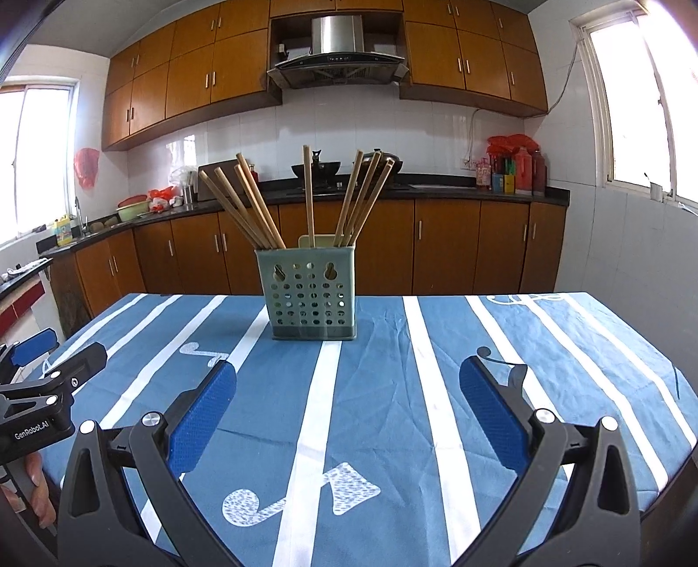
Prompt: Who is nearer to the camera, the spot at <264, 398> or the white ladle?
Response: I don't see the white ladle anywhere in the frame.

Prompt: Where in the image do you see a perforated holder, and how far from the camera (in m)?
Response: <311, 297>, 0.376 meters

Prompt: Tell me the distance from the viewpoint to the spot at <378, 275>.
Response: About 1.614 meters

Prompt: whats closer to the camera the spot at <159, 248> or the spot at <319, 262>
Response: The spot at <319, 262>

